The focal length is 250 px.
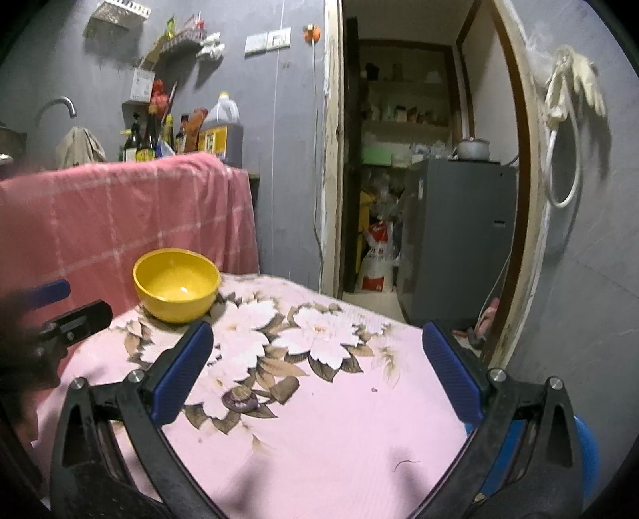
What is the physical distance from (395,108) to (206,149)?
5.526 feet

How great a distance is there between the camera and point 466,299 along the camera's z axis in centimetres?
101.7

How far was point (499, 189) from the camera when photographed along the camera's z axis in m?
0.867

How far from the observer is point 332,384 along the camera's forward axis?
23.9 cm

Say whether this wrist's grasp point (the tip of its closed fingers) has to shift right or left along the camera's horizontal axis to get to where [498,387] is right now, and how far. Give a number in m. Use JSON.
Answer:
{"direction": "right", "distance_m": 0.061}

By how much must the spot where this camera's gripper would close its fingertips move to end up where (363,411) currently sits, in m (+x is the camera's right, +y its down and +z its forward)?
(0.046, 0.117, 0.071)

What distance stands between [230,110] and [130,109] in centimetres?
50.7

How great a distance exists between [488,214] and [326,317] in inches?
39.36

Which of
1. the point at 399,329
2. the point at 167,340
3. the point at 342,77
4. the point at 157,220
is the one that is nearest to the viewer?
the point at 167,340

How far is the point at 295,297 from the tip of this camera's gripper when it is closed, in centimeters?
26.2

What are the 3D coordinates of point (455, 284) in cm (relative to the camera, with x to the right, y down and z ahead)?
(65.9, 14.2, 101.5)

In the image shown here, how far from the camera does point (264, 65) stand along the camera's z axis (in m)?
0.633

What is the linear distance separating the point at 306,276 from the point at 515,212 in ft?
3.358

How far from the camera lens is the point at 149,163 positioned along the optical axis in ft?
1.113

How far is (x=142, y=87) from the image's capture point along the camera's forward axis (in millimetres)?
593

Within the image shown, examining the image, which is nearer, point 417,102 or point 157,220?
point 157,220

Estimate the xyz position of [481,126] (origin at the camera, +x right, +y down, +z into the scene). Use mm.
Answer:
(1130, -866, 1213)

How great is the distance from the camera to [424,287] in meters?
1.059

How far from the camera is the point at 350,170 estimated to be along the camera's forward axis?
1444 mm

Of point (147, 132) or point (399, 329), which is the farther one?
point (147, 132)

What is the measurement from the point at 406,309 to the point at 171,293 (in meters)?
1.158

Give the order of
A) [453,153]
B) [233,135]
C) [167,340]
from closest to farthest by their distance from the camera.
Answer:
[167,340] → [233,135] → [453,153]

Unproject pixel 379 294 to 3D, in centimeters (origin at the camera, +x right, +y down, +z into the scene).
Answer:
(43.1, 27.0, 159.5)

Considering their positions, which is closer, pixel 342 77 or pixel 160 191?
pixel 160 191

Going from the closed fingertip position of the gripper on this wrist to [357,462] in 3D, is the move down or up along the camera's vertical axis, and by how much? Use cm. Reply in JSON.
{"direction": "down", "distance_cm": 13.5}

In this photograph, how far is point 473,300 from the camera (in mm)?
1006

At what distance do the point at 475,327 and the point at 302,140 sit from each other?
3.849ft
